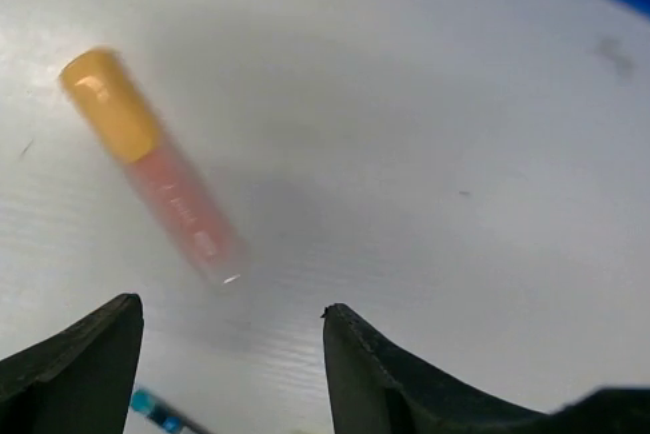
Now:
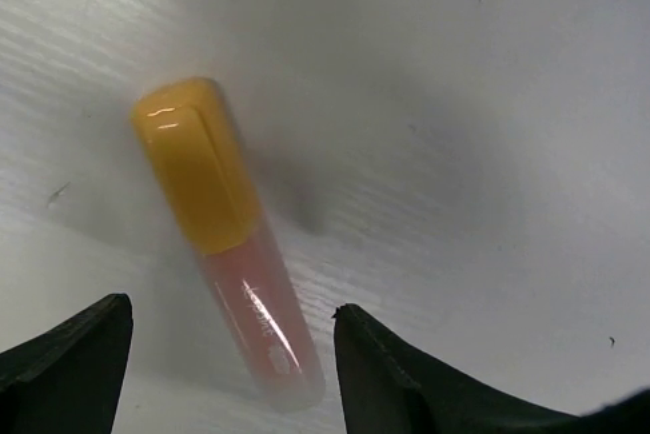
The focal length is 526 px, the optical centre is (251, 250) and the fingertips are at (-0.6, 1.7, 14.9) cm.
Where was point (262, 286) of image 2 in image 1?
[176, 185]
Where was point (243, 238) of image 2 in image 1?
[149, 144]
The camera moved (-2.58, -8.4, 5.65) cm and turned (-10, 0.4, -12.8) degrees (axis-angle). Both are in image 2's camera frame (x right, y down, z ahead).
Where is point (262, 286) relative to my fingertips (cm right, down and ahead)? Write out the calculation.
Same point in image 1: (176, 185)
Lens distortion: small
Corrected for the turn = (176, 185) rotated by (10, -0.4, 12.8) degrees = (197, 73)
Disparity in y = 73 - 286 = -213 px
Pixels from centre = 73 - 250 = -177 px
Depth = (focal length × move down - pixels from centre × move ahead) / disparity = (526 × (-8.4) - (-177) × 5.65) / (-213) = (-4418.4 - (-1000.05)) / (-213) = -3418.35 / (-213) = 16.0 cm
Right of the camera = (x - centre x) × depth / focal length = (262 - 251) × 16.0 / 526 = 0.3 cm
Down from the camera = (y - centre y) × depth / focal length = (286 - 250) × 16.0 / 526 = 1.1 cm
From the fingertips = (right, down, depth) - fingertips = (0.3, 1.1, 16.0) - (-0.6, 1.7, 14.9) = (0.9, -0.6, 1.1) cm
Between the fingers? maybe
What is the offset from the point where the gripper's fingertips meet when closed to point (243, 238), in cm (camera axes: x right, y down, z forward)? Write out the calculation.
Same point in image 1: (149, 144)
Lens distortion: small
Corrected for the turn = (149, 144) rotated by (10, -0.4, 12.8) degrees = (177, 22)
Disparity in y = 22 - 238 = -216 px
Pixels from centre = 22 - 250 = -228 px
Depth = (focal length × move down - pixels from centre × move ahead) / disparity = (526 × (-8.4) - (-228) × 5.65) / (-216) = (-4418.4 - (-1288.2)) / (-216) = -3130.2 / (-216) = 14.5 cm
Right of the camera = (x - centre x) × depth / focal length = (243 - 251) × 14.5 / 526 = -0.2 cm
Down from the camera = (y - centre y) × depth / focal length = (238 - 250) × 14.5 / 526 = -0.3 cm
From the fingertips = (right, down, depth) - fingertips = (-0.2, -0.3, 14.5) - (-0.6, 1.7, 14.9) = (0.4, -2.0, -0.4) cm
Between the fingers? maybe
